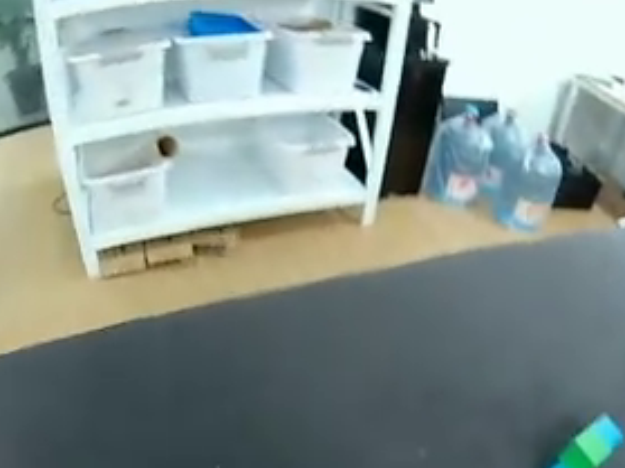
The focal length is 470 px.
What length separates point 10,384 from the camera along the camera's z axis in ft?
1.207

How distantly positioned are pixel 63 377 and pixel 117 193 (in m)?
1.182

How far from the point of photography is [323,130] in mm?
1818

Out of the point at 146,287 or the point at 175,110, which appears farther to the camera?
the point at 146,287

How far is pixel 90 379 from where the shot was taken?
1.271 ft

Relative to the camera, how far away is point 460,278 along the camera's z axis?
57.1cm

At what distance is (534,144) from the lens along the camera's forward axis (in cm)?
197.5

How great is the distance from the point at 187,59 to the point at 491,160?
1425mm

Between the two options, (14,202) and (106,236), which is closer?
(106,236)

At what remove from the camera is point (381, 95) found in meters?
1.660

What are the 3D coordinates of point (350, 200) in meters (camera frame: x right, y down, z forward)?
(0.150, -0.135, 1.870)

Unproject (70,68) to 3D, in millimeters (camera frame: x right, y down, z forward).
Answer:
(-725, -556, 1273)

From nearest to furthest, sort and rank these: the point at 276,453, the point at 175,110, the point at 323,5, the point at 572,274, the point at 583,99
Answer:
the point at 276,453 < the point at 572,274 < the point at 175,110 < the point at 323,5 < the point at 583,99

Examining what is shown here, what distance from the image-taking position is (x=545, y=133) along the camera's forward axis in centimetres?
268.9

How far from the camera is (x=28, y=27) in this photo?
2292 millimetres

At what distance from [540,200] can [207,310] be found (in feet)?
6.241

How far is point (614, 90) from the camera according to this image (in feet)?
7.190

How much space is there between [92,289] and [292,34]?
1080 millimetres

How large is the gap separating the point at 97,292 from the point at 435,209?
1493 millimetres

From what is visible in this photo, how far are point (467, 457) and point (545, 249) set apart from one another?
414 mm

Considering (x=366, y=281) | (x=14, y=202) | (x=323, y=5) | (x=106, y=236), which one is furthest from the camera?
(x=14, y=202)

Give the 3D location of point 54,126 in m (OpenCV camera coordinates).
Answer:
(-0.748, -0.360, 1.240)

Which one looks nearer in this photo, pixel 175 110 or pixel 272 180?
pixel 175 110
